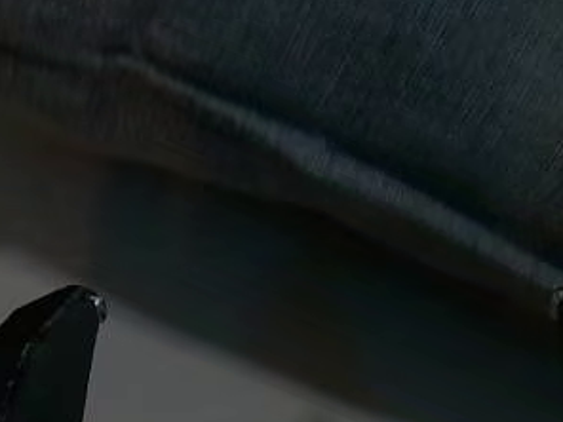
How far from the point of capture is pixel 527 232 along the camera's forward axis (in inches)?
4.87

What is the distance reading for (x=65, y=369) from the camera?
9.5 cm

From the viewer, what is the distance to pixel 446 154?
118 millimetres

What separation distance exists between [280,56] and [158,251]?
0.079 metres

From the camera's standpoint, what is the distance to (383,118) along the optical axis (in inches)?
4.58

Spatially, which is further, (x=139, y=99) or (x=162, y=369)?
(x=162, y=369)

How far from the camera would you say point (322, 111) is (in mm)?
117

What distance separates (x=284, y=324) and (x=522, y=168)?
76mm

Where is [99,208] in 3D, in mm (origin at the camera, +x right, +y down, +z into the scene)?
(-43, -1, 182)

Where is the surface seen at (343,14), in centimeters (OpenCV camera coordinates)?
(0.9, -2.8, 11.2)

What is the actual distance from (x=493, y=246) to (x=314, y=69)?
0.042m

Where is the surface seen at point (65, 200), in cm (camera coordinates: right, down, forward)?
(-5.0, -0.2, 18.1)

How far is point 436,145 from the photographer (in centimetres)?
11.7

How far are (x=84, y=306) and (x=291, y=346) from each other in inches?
3.07

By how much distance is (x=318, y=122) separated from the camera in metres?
0.118

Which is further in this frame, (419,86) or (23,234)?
(23,234)

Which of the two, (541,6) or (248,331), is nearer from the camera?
(541,6)

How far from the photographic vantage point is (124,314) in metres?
0.170

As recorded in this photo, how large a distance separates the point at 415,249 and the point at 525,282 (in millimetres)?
20

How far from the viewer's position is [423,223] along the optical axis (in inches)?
4.96
